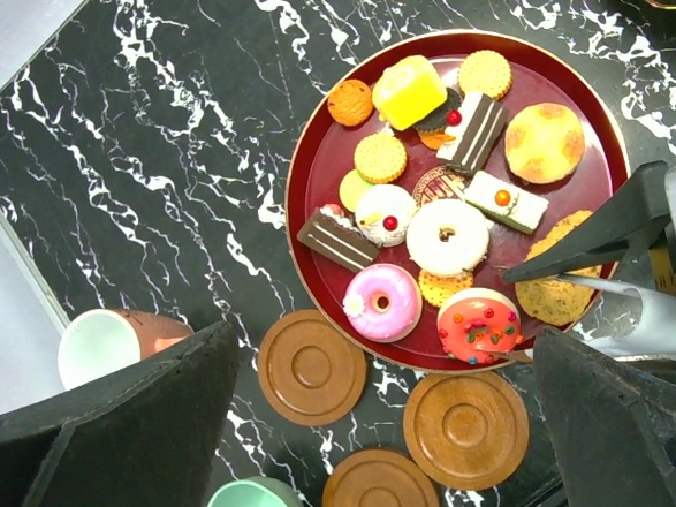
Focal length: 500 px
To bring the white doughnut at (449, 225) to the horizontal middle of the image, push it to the left.
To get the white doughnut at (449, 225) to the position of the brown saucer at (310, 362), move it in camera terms 12.6 cm left, 12.5 cm down and 5.0 cm forward.
